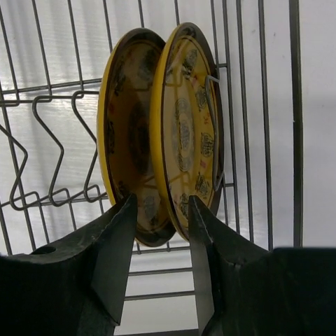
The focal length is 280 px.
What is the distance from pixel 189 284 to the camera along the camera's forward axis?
309 millimetres

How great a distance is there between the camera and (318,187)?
11.04 inches

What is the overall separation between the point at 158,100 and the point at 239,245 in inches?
3.35

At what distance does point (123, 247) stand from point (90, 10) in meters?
0.230

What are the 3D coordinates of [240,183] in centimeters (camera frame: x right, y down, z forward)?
(7.5, 1.5, 28.2)

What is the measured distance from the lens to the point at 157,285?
310 millimetres

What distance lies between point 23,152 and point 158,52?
18.8 centimetres

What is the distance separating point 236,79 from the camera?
26.1 centimetres

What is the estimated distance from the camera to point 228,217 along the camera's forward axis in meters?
0.290

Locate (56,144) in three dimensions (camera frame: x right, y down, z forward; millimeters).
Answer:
(-112, -24, 279)

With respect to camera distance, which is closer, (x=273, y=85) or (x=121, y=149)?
(x=121, y=149)

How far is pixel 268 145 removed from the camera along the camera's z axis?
27.3cm

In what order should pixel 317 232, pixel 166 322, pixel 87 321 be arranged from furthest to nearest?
pixel 166 322 → pixel 317 232 → pixel 87 321

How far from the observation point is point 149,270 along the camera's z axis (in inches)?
12.08

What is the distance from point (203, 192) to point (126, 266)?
97 millimetres

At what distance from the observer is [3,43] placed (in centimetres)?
26.1

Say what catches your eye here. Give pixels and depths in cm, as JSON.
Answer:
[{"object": "dish rack", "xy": [40, 87], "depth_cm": 26.6}, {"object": "yellow patterned plate", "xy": [125, 126], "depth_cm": 15.4}]

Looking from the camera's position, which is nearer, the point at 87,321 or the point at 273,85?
the point at 87,321
